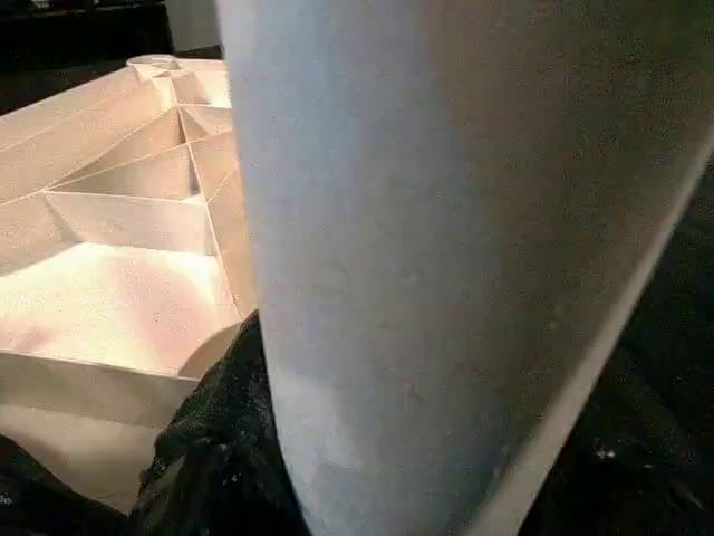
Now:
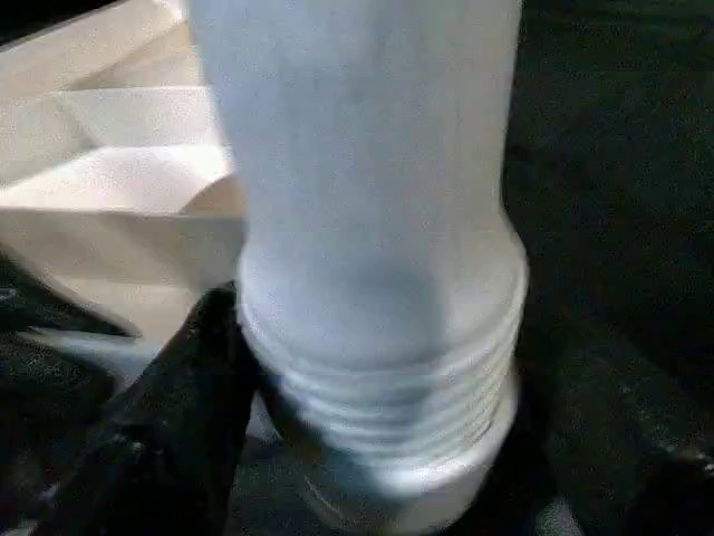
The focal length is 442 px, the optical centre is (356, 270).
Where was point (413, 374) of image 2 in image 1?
out of view
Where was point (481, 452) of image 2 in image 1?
out of view
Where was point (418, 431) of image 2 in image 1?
out of view
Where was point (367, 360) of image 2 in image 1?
out of view
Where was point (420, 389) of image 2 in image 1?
out of view
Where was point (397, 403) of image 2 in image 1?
out of view
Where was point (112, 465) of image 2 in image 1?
on the gripper
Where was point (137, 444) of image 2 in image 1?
on the gripper
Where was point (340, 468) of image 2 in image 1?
out of view
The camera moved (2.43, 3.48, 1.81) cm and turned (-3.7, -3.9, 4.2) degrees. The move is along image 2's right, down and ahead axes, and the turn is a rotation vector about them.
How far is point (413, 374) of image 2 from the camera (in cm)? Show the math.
In image 1: out of view, so can't triangulate
Estimated depth ≈ 6.4 cm
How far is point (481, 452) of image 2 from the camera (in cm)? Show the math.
In image 1: out of view, so can't triangulate
Estimated depth ≈ 8.0 cm
